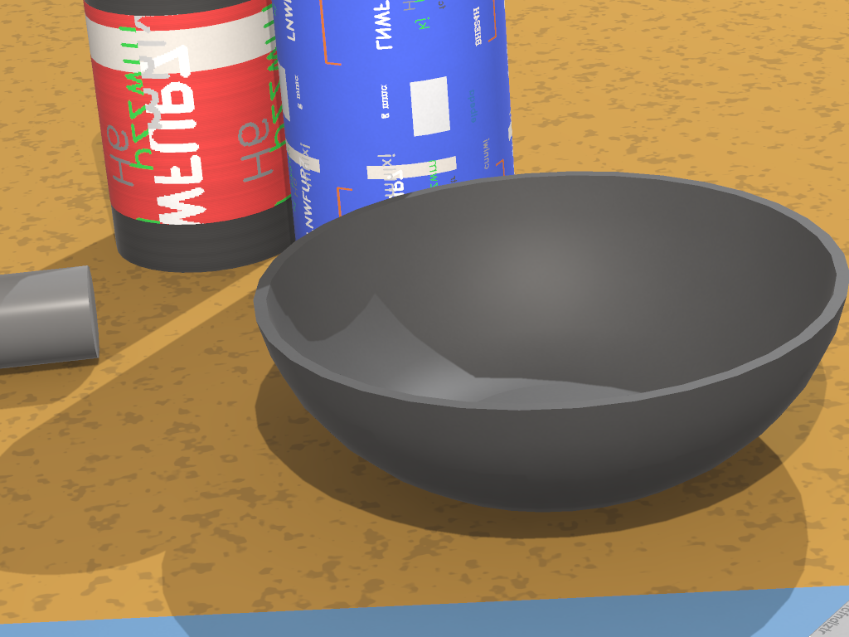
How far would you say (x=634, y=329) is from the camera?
580mm

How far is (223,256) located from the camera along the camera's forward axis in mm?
662

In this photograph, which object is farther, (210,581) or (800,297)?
(800,297)

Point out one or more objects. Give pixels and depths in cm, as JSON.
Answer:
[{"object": "bowl", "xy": [553, 332], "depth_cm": 58.5}]

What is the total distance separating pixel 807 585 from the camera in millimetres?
484

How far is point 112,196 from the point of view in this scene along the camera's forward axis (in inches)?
26.48

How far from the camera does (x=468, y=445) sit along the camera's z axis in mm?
478

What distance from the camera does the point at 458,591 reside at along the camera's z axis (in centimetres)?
49.2

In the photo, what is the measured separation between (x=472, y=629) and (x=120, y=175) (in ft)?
0.768

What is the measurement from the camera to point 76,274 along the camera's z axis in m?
0.602

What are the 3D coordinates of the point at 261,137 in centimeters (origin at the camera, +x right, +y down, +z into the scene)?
(-4.6, -5.2, 65.5)

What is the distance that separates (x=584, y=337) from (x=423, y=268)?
0.146 feet

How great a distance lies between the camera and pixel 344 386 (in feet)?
1.594

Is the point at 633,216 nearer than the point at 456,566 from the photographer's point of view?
No

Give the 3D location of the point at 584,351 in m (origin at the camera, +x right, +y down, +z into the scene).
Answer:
(0.040, 0.008, 0.581)

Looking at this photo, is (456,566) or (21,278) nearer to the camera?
(456,566)

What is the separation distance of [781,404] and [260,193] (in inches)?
8.32

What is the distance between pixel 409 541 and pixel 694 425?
0.241 feet
